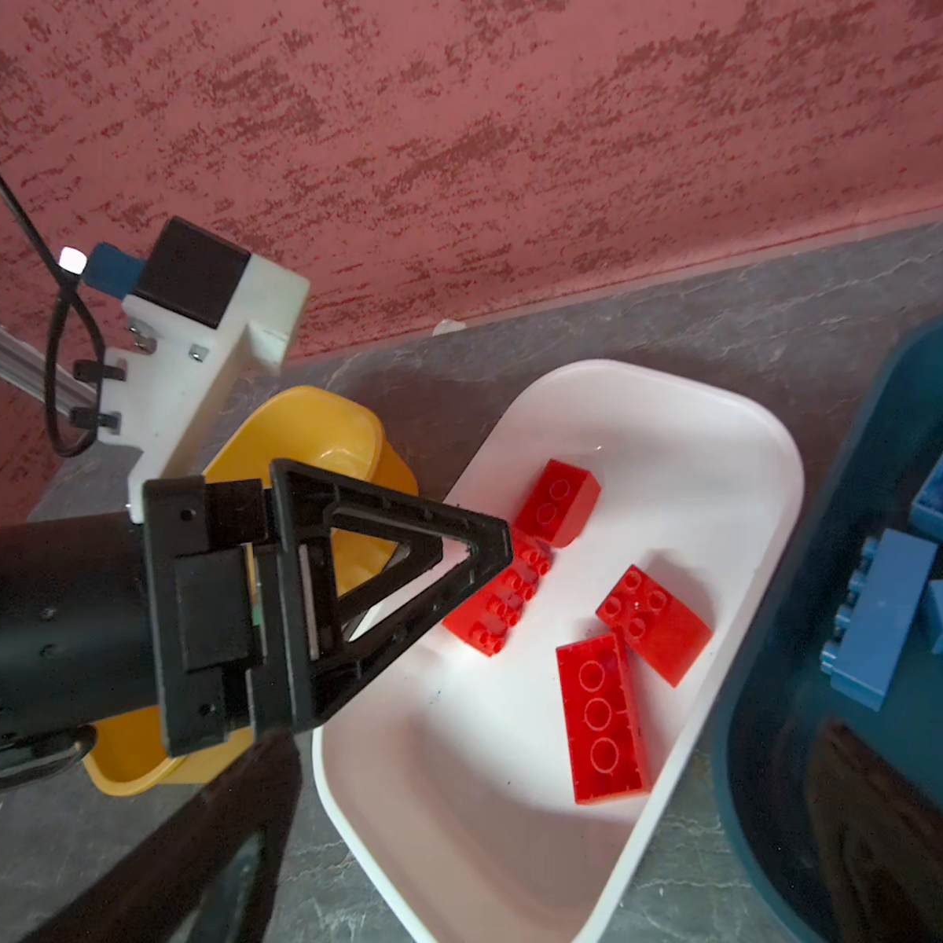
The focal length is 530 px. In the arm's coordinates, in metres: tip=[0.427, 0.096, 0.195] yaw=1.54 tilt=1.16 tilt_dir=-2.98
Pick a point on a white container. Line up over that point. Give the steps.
White container: pixel (442, 761)
Spot straight below the gripper: (707, 836)
Error right in the picture ~ -0.132 m
Error up in the picture ~ 0.036 m
Picture right, in the arm's axes = (cos(yaw), sin(yaw)) = (cos(1.54), sin(1.54)) = (0.031, 1.000)
Picture up, in the arm's axes = (-sin(yaw), cos(yaw)) = (-1.000, 0.031)
Move = error right * picture right + error up * picture up = -0.132 * (0.031, 1.000) + 0.036 * (-1.000, 0.031) = (-0.040, -0.131) m
Target = tip + move = (0.427, 0.096) + (-0.040, -0.131) = (0.387, -0.035) m
Distance to move = sqrt((-0.040)**2 + (-0.131)**2) = 0.137 m
Lined up to begin with (within 0.02 m)? 0.137 >= 0.02, so no
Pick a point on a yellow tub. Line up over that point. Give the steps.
Yellow tub: pixel (311, 427)
Spot straight below the gripper: (707, 836)
Error right in the picture ~ -0.260 m
Error up in the picture ~ 0.266 m
Picture right, in the arm's axes = (cos(yaw), sin(yaw)) = (cos(1.54), sin(1.54)) = (0.031, 1.000)
Picture up, in the arm's axes = (-sin(yaw), cos(yaw)) = (-1.000, 0.031)
Move = error right * picture right + error up * picture up = -0.260 * (0.031, 1.000) + 0.266 * (-1.000, 0.031) = (-0.274, -0.252) m
Target = tip + move = (0.427, 0.096) + (-0.274, -0.252) = (0.153, -0.156) m
Distance to move = sqrt((-0.274)**2 + (-0.252)**2) = 0.372 m
Lined up to begin with (within 0.02 m)? 0.372 >= 0.02, so no
